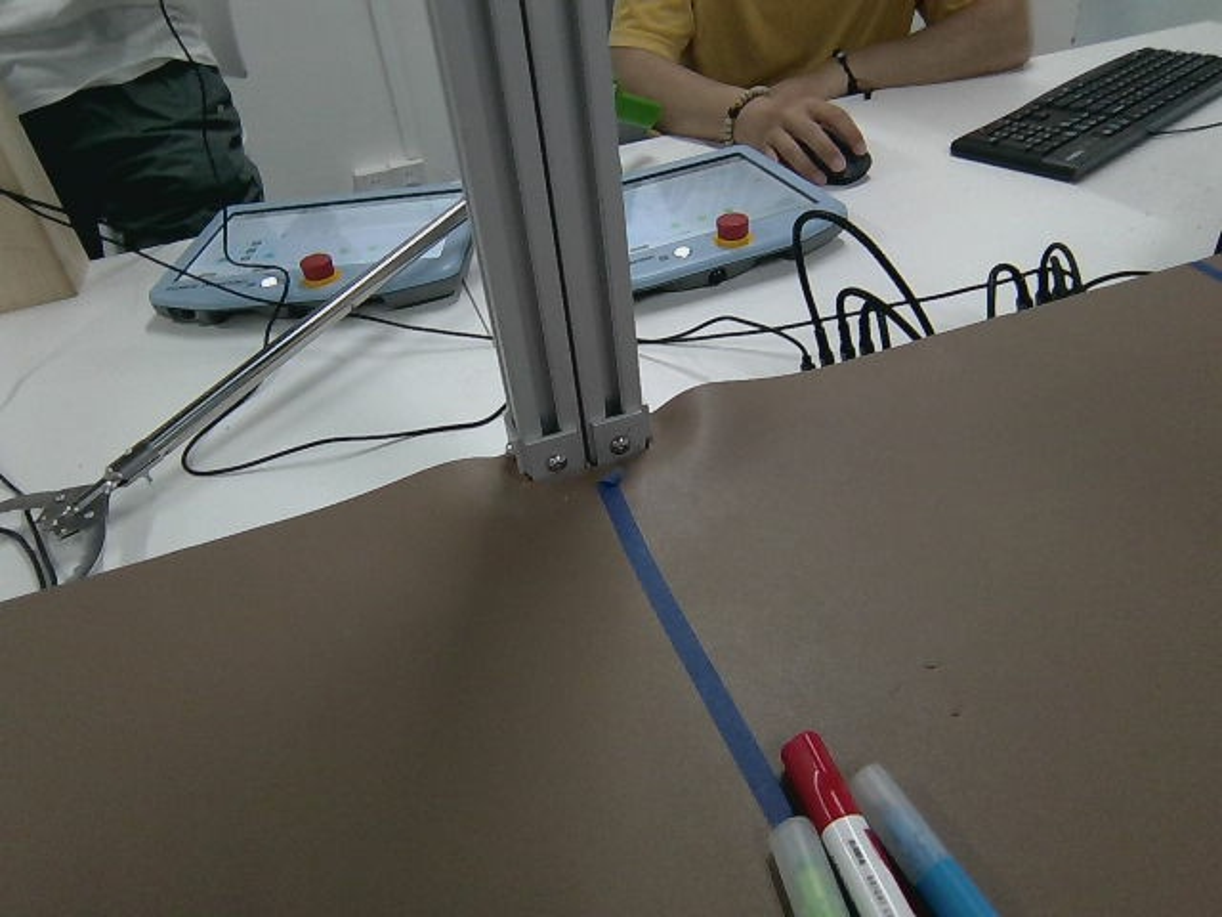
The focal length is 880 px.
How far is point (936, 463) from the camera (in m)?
0.42
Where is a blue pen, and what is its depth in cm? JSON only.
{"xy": [948, 889], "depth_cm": 25.4}
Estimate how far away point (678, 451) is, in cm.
43.7
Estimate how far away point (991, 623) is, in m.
0.34
